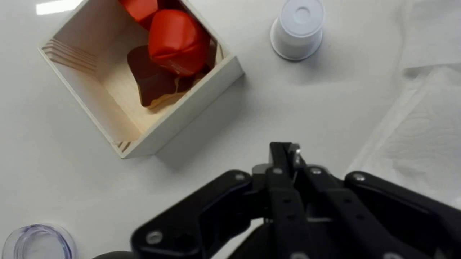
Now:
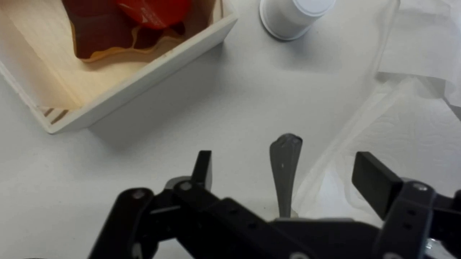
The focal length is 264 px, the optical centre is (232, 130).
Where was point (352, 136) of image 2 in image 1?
[385, 137]
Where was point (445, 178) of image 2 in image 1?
out of view
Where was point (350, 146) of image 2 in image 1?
[384, 148]
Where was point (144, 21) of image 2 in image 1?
[177, 72]
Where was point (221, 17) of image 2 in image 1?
[222, 58]
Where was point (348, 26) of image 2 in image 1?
[362, 33]
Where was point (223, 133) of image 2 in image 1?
[254, 148]
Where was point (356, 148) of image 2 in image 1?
[392, 150]
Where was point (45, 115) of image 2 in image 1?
[118, 146]
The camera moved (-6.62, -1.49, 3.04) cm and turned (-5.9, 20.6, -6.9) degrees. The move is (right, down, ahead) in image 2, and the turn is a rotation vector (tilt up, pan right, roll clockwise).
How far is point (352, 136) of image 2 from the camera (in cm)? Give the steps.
In image 1: (385, 137)
Lens distortion: small
With the camera's turn undone = (385, 137) rotated by (5.9, -20.6, 6.9) degrees = (276, 121)
Shift in x = 276 − 352 = -76 px
Pixels from centre = 276 − 232 = 44 px
Depth = (focal length × move right − pixels from centre × move ahead) ÷ shift = (264 × (-6.62) − 44 × 3.04) ÷ (-76) = (-1747.68 − 133.76) ÷ (-76) = -1881.44 ÷ (-76) = 24.8 cm
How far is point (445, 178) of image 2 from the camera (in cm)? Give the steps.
In image 1: out of view, so can't triangulate
Depth by eye ≈ 27.3 cm
